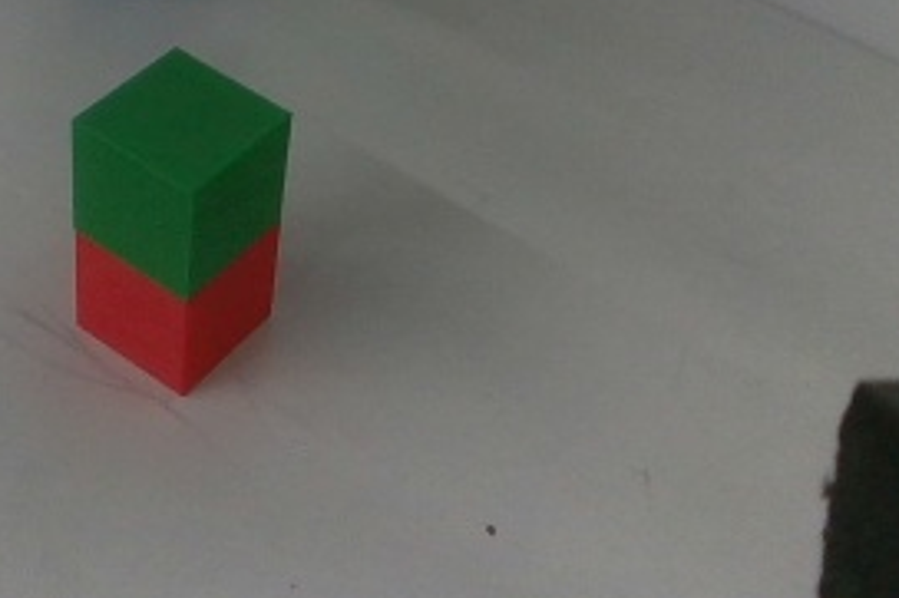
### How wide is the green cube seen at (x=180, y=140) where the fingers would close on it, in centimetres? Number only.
7

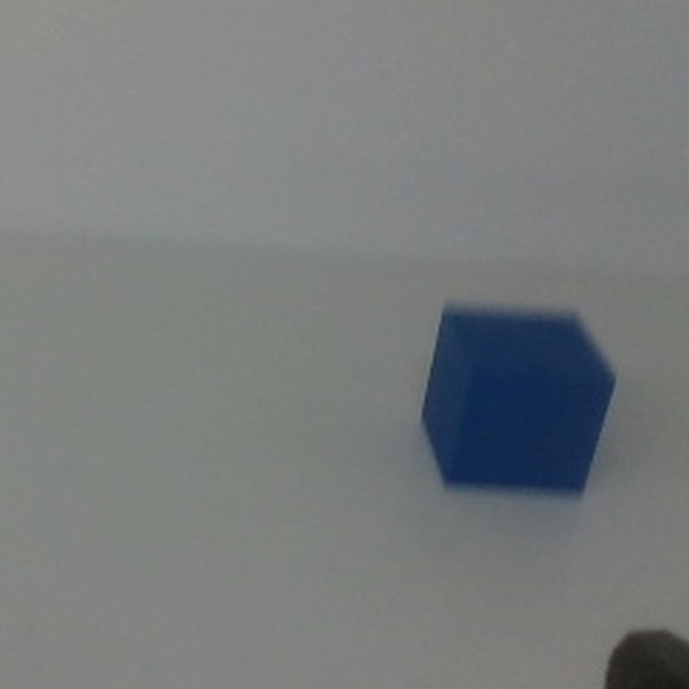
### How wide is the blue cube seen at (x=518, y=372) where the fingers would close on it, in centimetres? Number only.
7

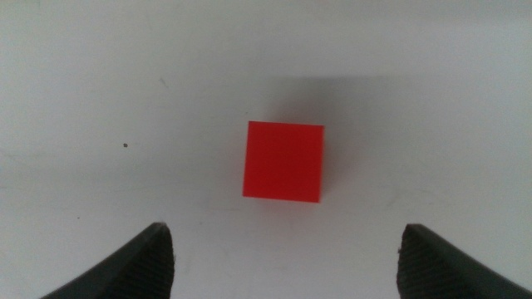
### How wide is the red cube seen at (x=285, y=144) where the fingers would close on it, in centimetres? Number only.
5

